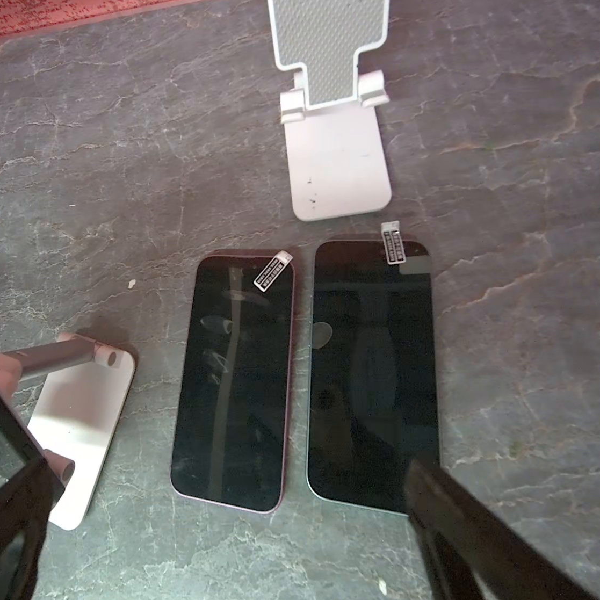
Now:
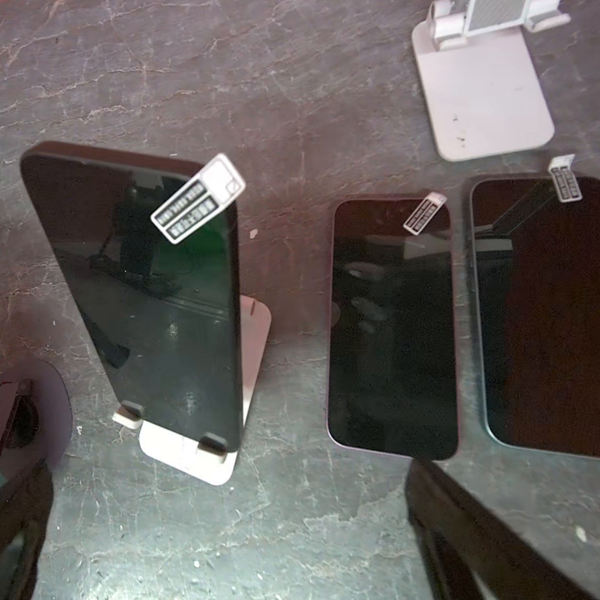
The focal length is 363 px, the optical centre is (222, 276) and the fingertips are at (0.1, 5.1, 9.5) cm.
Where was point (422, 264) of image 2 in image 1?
[266, 319]
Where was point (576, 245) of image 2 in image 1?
[397, 305]
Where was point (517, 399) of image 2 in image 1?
[337, 453]
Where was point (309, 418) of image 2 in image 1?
[160, 465]
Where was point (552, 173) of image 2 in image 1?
[384, 236]
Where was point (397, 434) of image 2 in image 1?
[229, 484]
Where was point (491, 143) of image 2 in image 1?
[337, 205]
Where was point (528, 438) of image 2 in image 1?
[343, 492]
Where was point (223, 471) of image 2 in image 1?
[76, 516]
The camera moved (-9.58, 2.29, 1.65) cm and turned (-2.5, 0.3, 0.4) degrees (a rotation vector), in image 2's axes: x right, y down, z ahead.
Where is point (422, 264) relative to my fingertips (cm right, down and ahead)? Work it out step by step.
Match in image 1: (266, 319)
Lens distortion: small
Without the rotation = (266, 319) rotated by (2.5, -0.3, -0.4) degrees = (264, 303)
Shift in x = 264 - 422 = -158 px
Pixels from centre = 264 - 222 = 42 px
Depth = (focal length * move right - pixels from centre * move ahead) / shift = (363 * (-9.58) - 42 * 1.65) / (-158) = (-3477.54 - 69.3) / (-158) = -3546.84 / (-158) = 22.4 cm
Right of the camera = (x - centre x) * depth / focal length = (422 - 222) * 22.4 / 363 = 12.3 cm
Down from the camera = (y - centre y) * depth / focal length = (264 - 276) * 22.4 / 363 = -0.7 cm
Offset = (right, down, depth) - fingertips = (12.3, -0.7, 22.4) - (0.1, 5.1, 9.5) = (12.2, -5.8, 12.9) cm
Would the fingertips close on that exact spot? no
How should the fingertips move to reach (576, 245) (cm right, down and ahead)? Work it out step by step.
Match in image 1: (397, 305)
Lens distortion: small
Without the rotation = (397, 305) rotated by (2.5, -0.3, -0.4) degrees = (394, 288)
Shift in x = 394 - 576 = -182 px
Pixels from centre = 394 - 222 = 172 px
Depth = (focal length * move right - pixels from centre * move ahead) / shift = (363 * (-9.58) - 172 * 1.65) / (-182) = (-3477.54 - 283.8) / (-182) = -3761.34 / (-182) = 20.7 cm
Right of the camera = (x - centre x) * depth / focal length = (576 - 222) * 20.7 / 363 = 20.2 cm
Down from the camera = (y - centre y) * depth / focal length = (245 - 276) * 20.7 / 363 = -1.8 cm
Offset = (right, down, depth) - fingertips = (20.2, -1.8, 20.7) - (0.1, 5.1, 9.5) = (20.1, -6.9, 11.2) cm
Would the fingertips close on that exact spot? no
